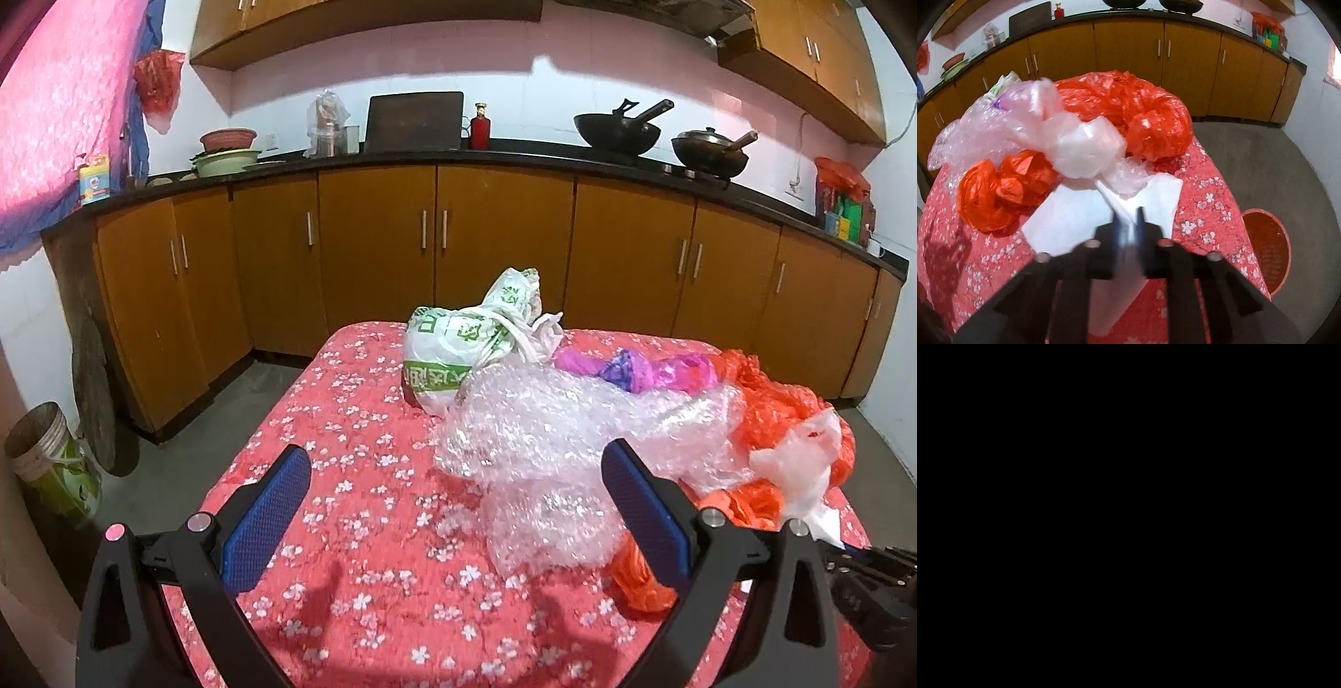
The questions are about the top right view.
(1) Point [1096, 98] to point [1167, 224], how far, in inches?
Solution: Roughly 4.6 in in a straight line.
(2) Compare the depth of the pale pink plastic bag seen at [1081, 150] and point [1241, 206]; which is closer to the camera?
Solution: The pale pink plastic bag seen at [1081, 150].
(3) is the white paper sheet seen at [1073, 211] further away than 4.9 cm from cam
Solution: Yes.
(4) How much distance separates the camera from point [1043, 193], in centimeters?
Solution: Looks like 12.9 cm.
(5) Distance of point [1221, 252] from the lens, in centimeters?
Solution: 10.5 cm, roughly.
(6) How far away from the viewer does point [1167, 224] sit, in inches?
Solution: It's about 4.7 in away.
